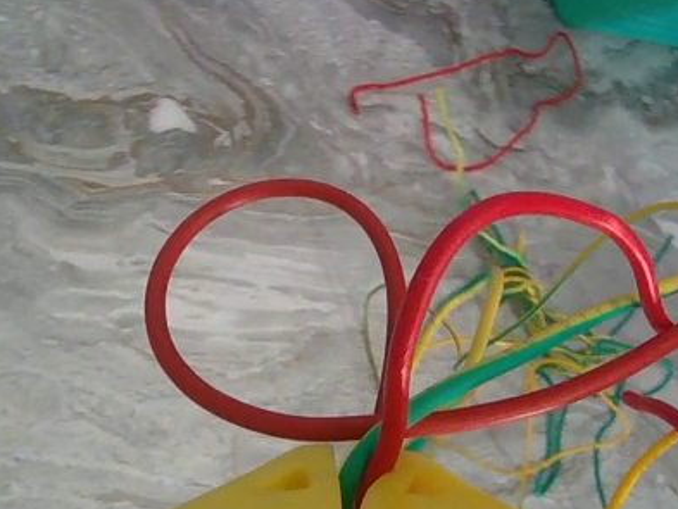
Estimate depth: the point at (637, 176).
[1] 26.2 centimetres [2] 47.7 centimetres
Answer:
2
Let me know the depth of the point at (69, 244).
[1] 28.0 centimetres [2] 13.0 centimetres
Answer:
1
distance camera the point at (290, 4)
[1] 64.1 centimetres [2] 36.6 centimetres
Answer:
2
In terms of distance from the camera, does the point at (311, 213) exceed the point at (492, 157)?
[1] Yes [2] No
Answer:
2
